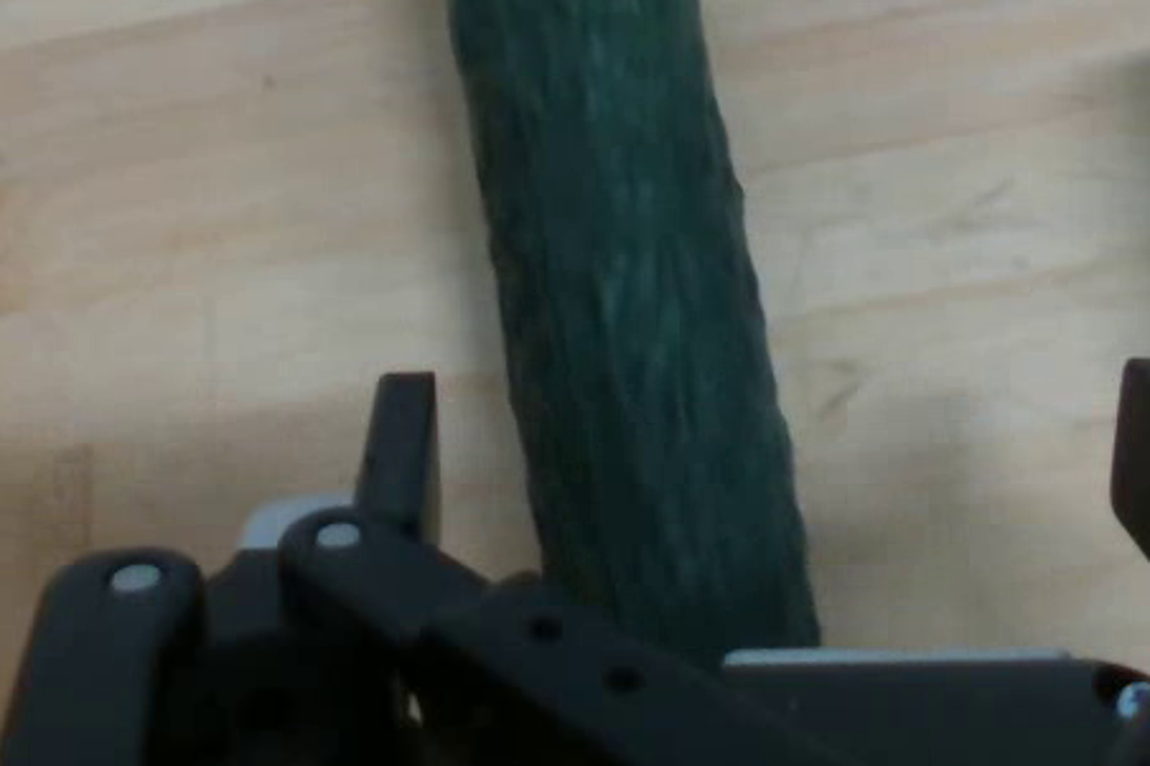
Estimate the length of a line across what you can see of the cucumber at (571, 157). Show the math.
True span: about 3.4 cm
Edge pixels: (479, 175), (724, 128)
Span in pixels = sqrt((724 - 479)^2 + (175 - 128)^2) = 249 px
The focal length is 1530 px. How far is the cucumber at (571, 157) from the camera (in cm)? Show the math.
Depth = focal length * true span / span in pixels = 1530 * 3.4 / 249 = 20.9 cm
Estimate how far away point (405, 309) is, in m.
0.237
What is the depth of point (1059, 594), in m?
0.213
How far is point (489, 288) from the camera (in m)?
0.237
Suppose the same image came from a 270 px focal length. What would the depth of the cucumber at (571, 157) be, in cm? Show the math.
Depth = focal length * true span / span in pixels = 270 * 3.4 / 249 = 3.7 cm
